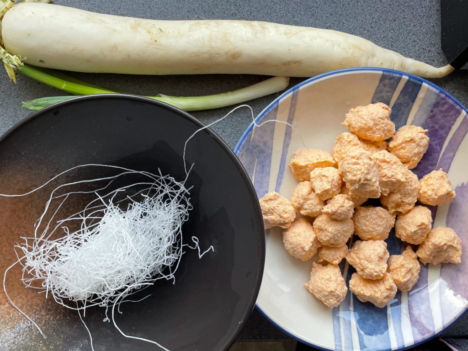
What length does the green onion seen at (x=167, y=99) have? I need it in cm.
about 25.0cm
